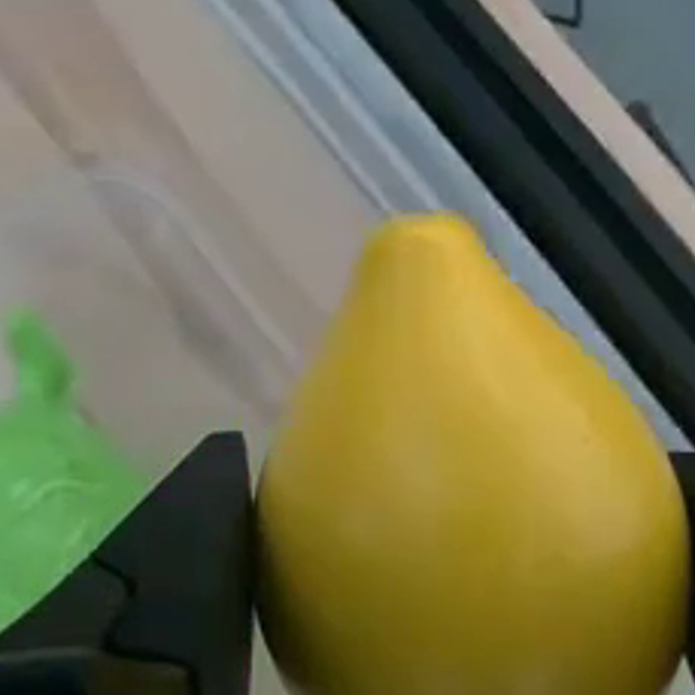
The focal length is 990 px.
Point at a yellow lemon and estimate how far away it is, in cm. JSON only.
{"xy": [474, 511], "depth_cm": 8.5}
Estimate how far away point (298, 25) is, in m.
0.153
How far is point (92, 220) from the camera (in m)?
0.203
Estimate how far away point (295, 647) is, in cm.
9.2
